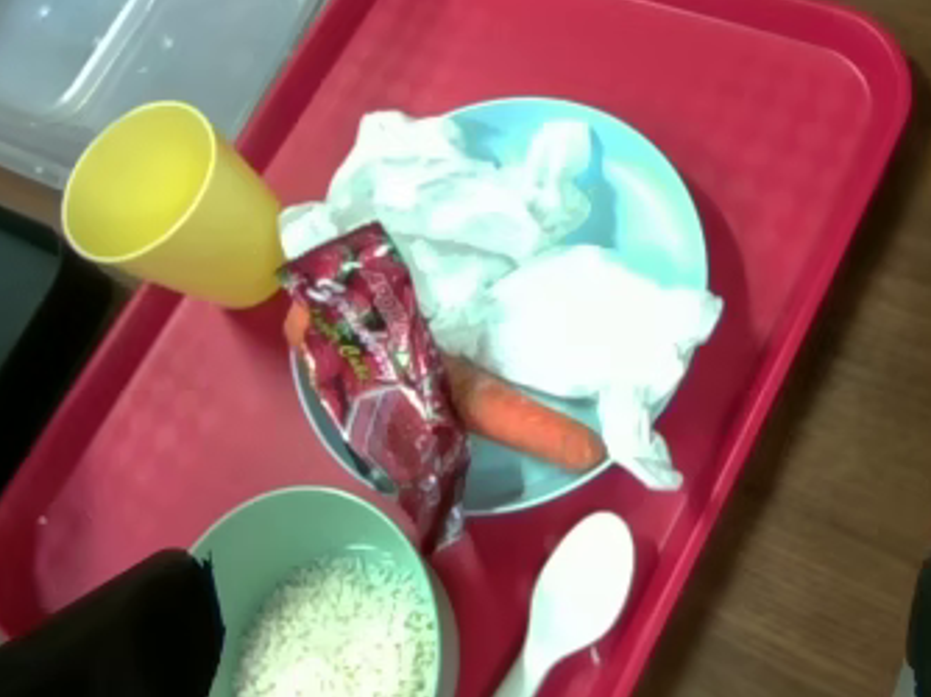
- Suppose the planner flips the frame vertically. Which side, right or left, holds the cup?
- left
- Sweeping the cup farther from the red shiny wrapper: fingers go on which side of the cup, left or right, in the camera view?
- right
